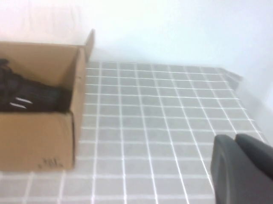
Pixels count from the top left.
distance from camera to the box at (38, 141) (cm):
36.8
which farther pixel (165, 125) or pixel (175, 34):
pixel (175, 34)
depth of pixel (199, 16) (cm):
66.3
pixel (131, 153) distance from the box at (38, 141) (cm):
16.6
pixel (68, 57) observed depth (cm):
50.4
dist pixel (199, 16) to pixel (165, 125) (cm):
31.8
